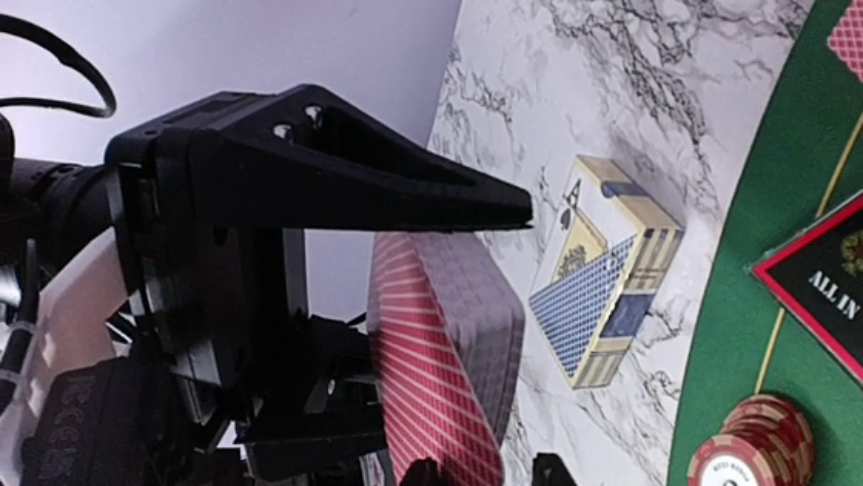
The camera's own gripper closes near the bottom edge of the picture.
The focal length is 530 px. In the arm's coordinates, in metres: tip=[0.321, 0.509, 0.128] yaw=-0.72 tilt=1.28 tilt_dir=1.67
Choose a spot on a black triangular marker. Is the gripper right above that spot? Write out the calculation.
Black triangular marker: at (843, 276)
Going straight down, the gripper lands at: (486, 481)
Offset right in the picture ≈ 0.020 m
Offset up in the picture ≈ 0.039 m
Picture right, in the arm's axes = (cos(yaw), sin(yaw)) = (cos(-0.72), sin(-0.72)) = (0.752, -0.659)
Picture up, in the arm's axes = (-sin(yaw), cos(yaw)) = (0.659, 0.752)
Move = offset right · picture right + offset up · picture up = 0.020 · (0.752, -0.659) + 0.039 · (0.659, 0.752) = (0.041, 0.016) m
Target = tip + move = (0.321, 0.509) + (0.041, 0.016) = (0.362, 0.525) m
Length of the move = √(0.041² + 0.016²) = 0.044 m
Lined up (within 0.02 m)? 0.044 ≥ 0.02, so no
